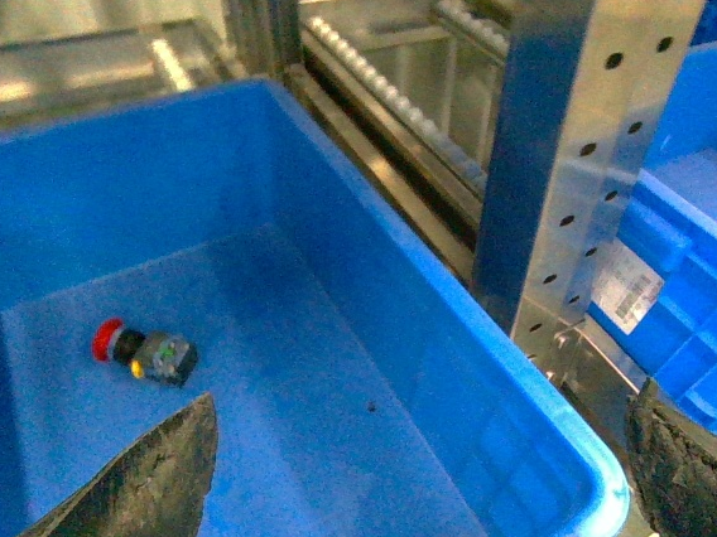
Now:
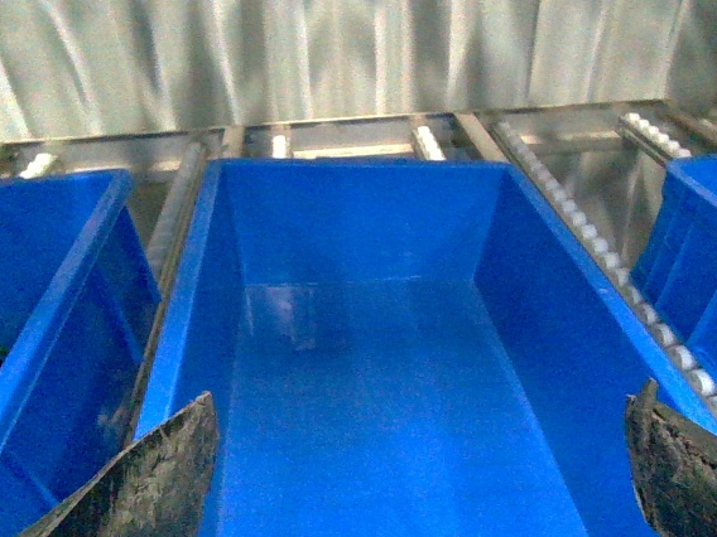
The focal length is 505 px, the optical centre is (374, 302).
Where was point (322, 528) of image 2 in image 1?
out of view
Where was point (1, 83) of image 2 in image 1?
out of view
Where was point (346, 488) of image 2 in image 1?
hidden
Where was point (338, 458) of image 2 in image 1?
hidden
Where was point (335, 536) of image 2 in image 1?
out of view
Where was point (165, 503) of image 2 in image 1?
on the gripper
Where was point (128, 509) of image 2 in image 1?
on the gripper
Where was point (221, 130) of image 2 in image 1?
out of view
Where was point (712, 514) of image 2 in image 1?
on the gripper
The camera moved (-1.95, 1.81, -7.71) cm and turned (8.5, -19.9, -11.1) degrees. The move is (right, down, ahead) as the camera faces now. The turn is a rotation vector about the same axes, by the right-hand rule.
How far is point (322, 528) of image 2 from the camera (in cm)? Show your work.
Same point in image 1: out of view, so can't triangulate
Depth ≈ 42.1 cm
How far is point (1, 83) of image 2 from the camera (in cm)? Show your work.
Same point in image 1: out of view, so can't triangulate
Depth ≈ 91.0 cm
